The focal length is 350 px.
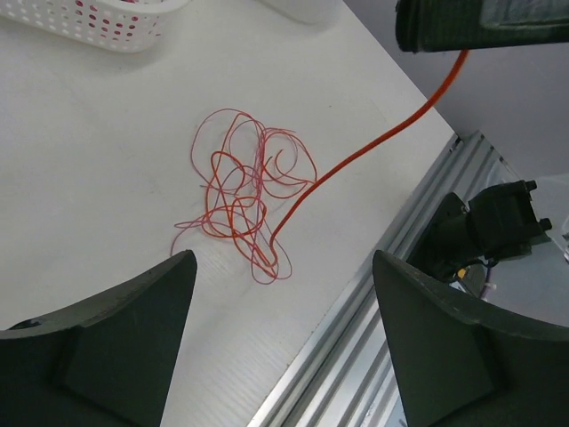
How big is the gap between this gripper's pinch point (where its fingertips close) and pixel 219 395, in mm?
230

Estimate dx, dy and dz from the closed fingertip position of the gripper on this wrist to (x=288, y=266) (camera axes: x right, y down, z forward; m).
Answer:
(0.004, 0.036, 0.246)

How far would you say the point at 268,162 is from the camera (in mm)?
432

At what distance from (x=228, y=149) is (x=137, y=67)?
0.449 ft

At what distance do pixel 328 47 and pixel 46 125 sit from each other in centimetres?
42.4

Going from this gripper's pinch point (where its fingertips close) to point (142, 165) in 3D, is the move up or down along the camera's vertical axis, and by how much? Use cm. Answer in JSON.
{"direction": "up", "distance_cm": 7.2}

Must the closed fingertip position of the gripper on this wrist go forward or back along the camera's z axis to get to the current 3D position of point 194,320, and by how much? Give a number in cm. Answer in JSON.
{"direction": "forward", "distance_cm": 18.0}

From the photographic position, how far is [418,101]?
2.075 ft

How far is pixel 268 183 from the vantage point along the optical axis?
0.421m

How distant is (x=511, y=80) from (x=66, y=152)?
0.694 metres

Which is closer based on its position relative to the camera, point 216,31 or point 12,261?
point 12,261

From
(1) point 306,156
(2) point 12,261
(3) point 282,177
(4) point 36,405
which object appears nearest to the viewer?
(4) point 36,405

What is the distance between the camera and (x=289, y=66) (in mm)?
508

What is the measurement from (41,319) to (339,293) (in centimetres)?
36.3

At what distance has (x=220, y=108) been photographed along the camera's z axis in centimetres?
42.7

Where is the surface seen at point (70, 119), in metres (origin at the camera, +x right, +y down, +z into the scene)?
(-0.213, -0.098, 0.340)

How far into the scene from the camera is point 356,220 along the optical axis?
466mm

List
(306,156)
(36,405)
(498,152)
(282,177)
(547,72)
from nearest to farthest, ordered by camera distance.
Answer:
(36,405), (282,177), (306,156), (547,72), (498,152)

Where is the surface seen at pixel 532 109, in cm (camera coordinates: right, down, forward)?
(44.2, -19.6, 61.8)

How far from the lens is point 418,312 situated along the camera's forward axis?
0.100 metres

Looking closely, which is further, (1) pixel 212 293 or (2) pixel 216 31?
(2) pixel 216 31

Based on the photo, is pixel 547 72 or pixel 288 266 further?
pixel 547 72

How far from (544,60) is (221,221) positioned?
59.1 centimetres

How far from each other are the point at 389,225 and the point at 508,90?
37.4 cm

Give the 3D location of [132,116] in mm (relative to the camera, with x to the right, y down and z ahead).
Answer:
(-165, -109, 370)

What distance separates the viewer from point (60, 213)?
308 mm

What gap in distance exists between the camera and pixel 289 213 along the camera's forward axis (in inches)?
16.43
